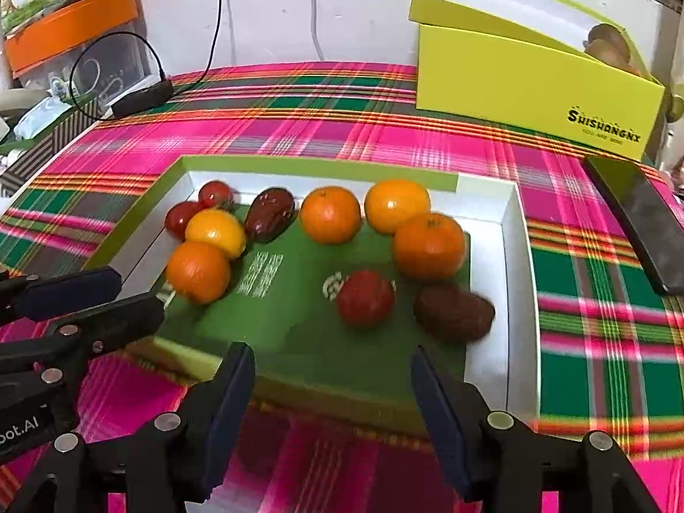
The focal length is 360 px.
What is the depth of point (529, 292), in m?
0.15
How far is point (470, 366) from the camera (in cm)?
16.1
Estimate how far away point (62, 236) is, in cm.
26.7
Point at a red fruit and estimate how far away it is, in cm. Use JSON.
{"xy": [365, 296], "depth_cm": 17.0}
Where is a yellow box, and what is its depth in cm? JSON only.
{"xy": [531, 101], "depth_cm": 29.7}
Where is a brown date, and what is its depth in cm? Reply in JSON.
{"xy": [453, 312], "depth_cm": 15.8}
